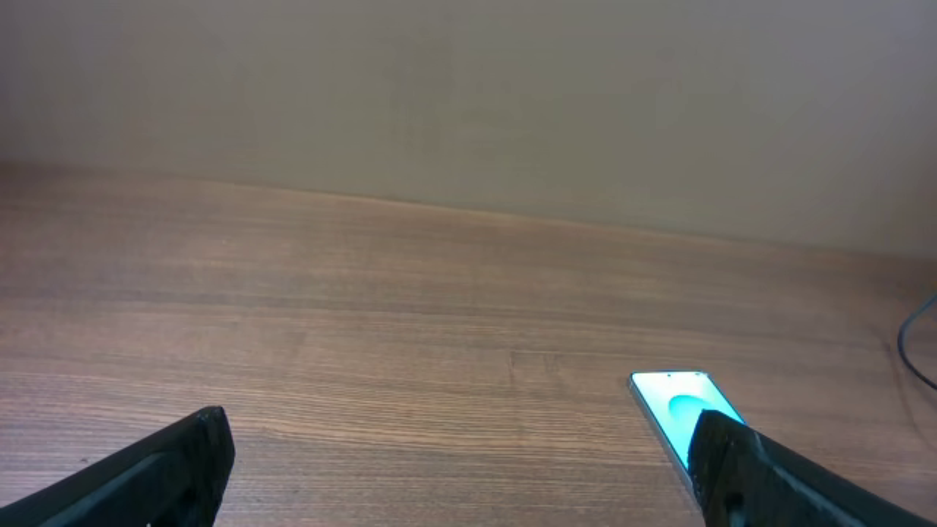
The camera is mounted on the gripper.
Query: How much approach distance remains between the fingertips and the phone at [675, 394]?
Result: 0.208m
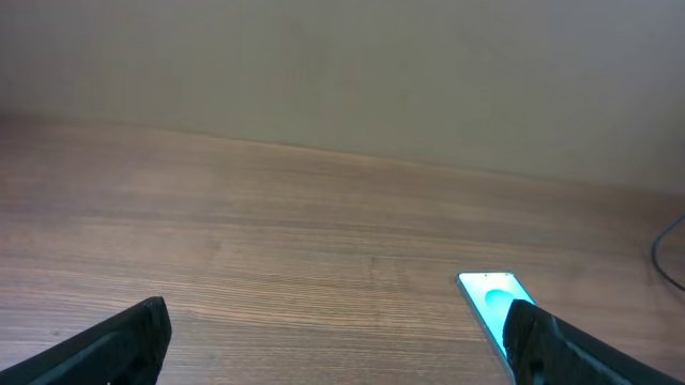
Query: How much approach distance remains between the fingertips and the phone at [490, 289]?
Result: 0.209m
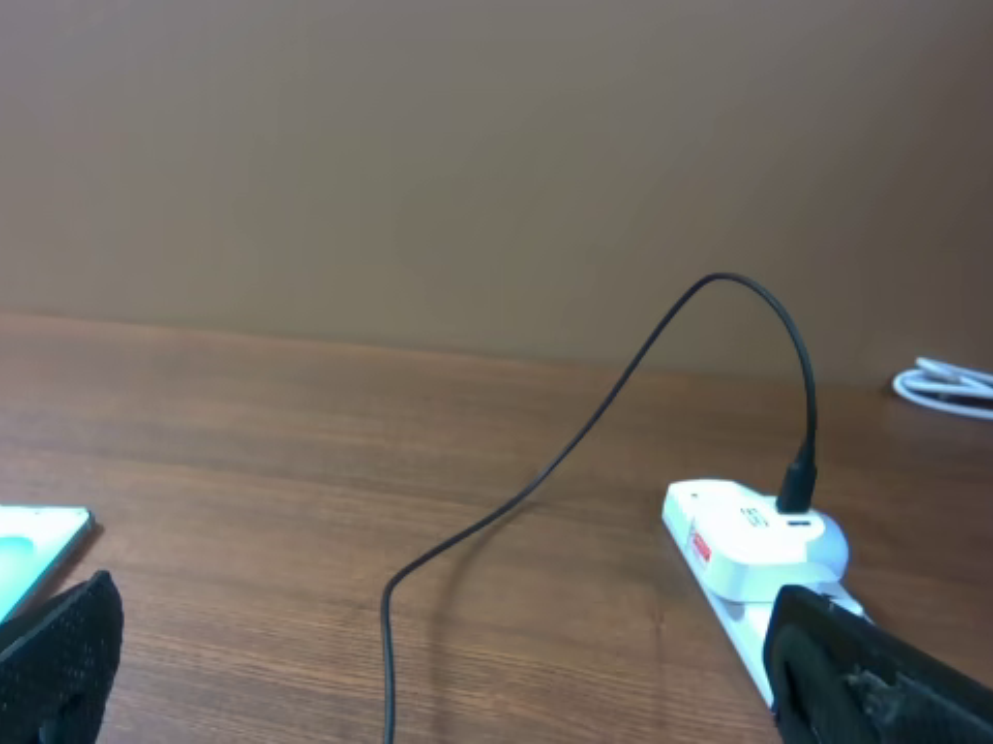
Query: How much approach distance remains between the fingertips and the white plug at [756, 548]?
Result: 0.175m
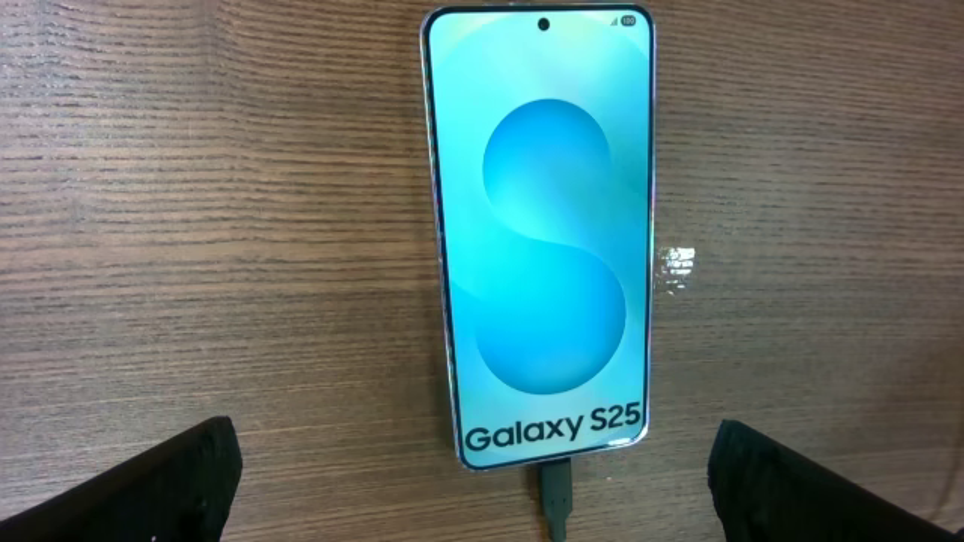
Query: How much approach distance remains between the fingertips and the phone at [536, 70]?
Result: 0.082m
